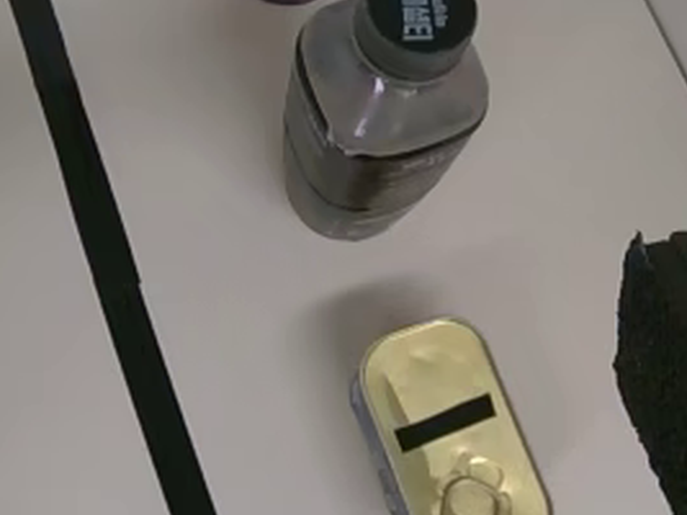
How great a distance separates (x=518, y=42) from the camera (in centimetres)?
52.5

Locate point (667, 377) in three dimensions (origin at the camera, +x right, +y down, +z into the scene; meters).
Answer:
(0.031, 0.011, 0.097)

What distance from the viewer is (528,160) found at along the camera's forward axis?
50.6cm

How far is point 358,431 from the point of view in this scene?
455 millimetres

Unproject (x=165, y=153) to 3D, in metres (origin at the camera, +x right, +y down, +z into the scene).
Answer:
(-0.084, -0.050, 0.479)

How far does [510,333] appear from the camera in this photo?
0.48 meters

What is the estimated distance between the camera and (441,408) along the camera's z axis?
416mm

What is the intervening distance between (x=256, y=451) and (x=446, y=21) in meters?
0.21

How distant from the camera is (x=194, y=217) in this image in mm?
472

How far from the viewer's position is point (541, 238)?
494mm

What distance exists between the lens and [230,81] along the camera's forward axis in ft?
1.62

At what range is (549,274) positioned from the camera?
490 mm

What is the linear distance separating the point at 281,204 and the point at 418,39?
0.17 metres

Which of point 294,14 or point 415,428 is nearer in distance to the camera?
point 415,428

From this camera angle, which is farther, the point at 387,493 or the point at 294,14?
the point at 294,14

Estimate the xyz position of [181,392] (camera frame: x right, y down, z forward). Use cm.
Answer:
(-7.1, 5.9, 44.8)

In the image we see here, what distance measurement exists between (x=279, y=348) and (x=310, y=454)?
4.9 cm

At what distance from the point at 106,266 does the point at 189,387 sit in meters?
0.07

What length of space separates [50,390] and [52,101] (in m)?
0.14

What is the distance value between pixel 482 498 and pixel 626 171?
19.6cm
